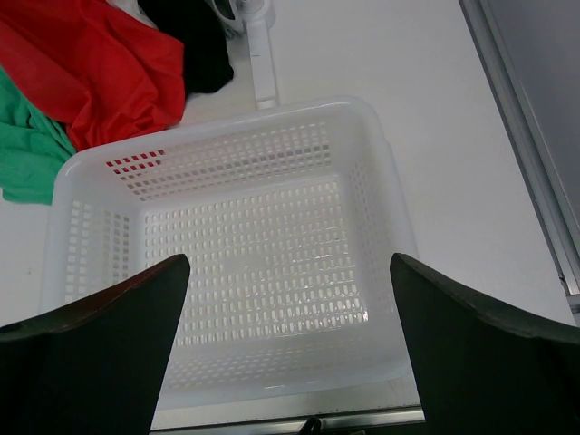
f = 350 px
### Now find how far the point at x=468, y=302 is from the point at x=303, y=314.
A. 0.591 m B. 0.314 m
B

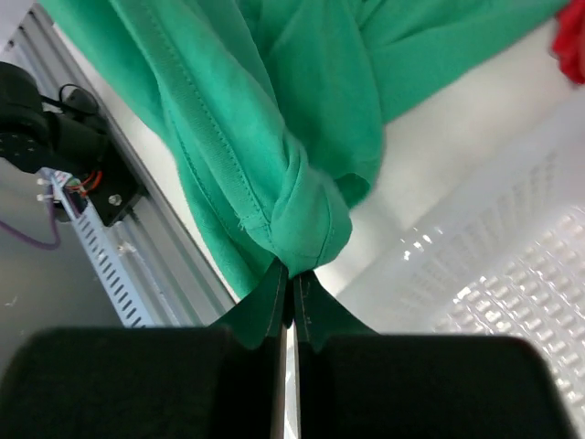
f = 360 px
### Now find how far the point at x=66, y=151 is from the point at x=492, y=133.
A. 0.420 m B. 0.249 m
A

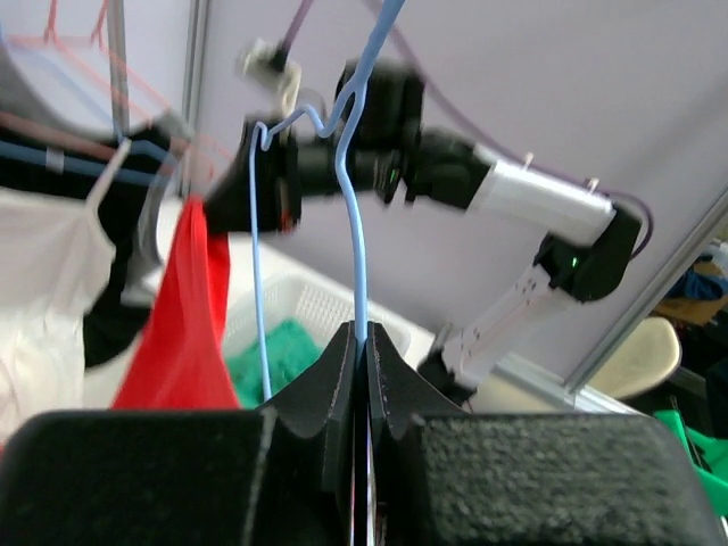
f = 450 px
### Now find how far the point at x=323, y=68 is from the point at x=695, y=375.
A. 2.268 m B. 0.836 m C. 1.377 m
A

